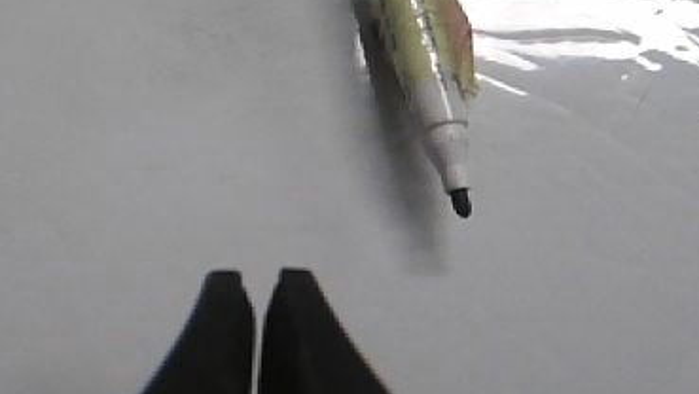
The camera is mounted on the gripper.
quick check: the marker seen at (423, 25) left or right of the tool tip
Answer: Right.
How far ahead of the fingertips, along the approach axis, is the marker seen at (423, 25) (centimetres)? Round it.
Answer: 17 centimetres.
